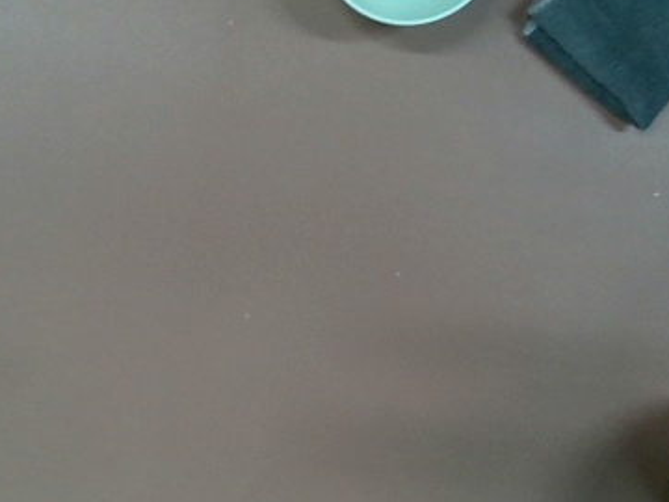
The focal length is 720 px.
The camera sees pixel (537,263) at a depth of 549 mm.
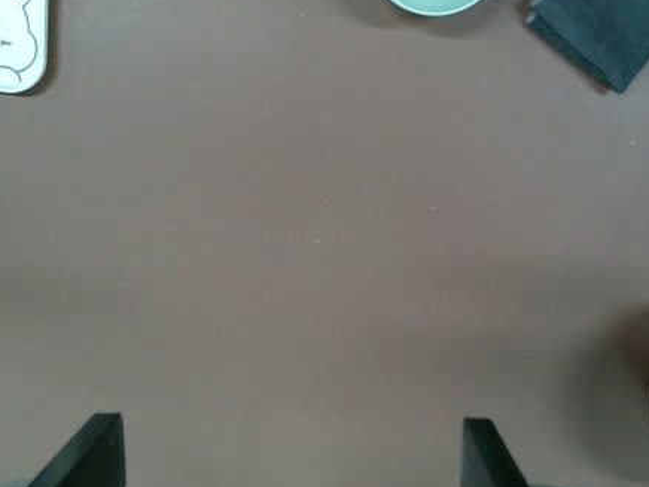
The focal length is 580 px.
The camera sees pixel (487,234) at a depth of 552 mm.
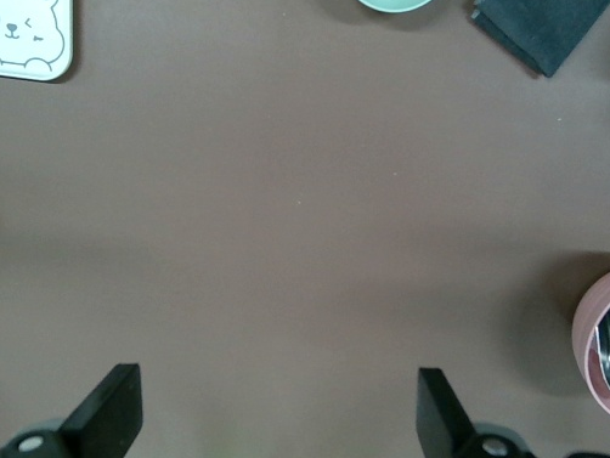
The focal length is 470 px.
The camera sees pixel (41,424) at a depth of 653 mm.
